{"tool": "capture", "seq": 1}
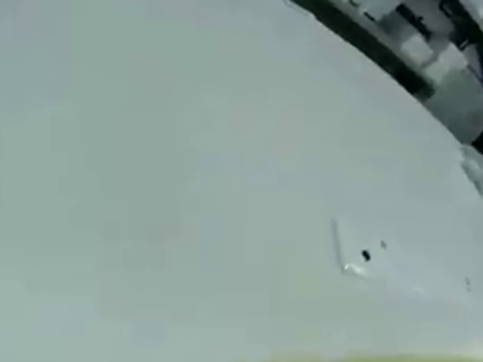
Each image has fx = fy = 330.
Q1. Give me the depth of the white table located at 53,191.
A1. Approximately 15.3 centimetres.

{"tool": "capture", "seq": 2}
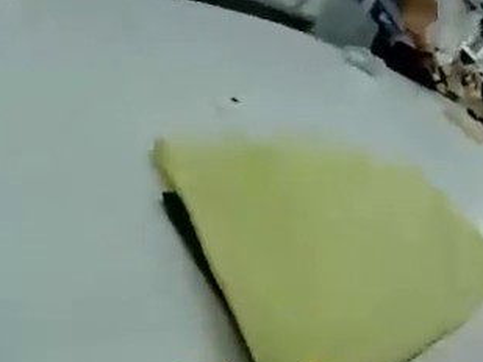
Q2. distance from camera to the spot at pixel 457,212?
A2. Approximately 38.3 centimetres.

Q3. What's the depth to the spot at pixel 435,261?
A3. Approximately 27.1 centimetres.

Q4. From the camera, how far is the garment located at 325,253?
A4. Approximately 22.5 centimetres.

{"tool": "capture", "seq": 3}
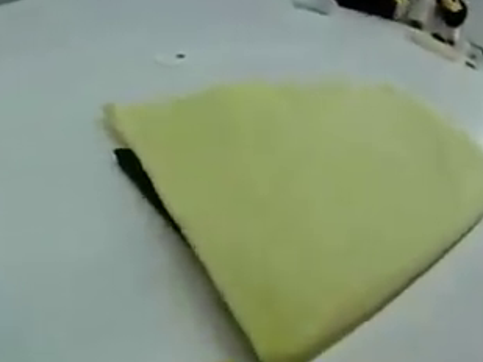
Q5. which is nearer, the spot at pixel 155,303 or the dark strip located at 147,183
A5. The spot at pixel 155,303.

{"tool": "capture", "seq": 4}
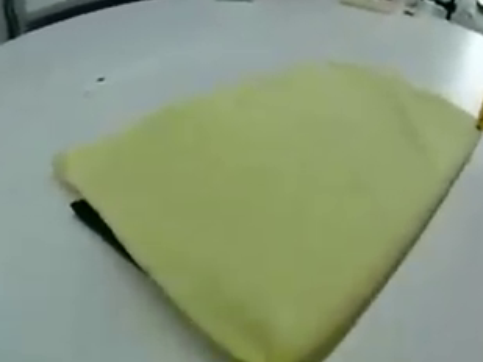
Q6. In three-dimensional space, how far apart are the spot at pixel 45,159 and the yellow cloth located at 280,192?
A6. Approximately 18.8 centimetres.

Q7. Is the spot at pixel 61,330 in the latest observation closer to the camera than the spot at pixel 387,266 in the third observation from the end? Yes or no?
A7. Yes.

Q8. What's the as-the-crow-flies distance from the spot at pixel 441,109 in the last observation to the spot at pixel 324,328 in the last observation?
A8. Approximately 31.8 centimetres.

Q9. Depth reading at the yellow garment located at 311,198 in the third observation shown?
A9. Approximately 19.9 centimetres.

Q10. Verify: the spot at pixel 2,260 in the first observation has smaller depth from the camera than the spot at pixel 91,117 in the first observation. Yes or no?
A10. Yes.

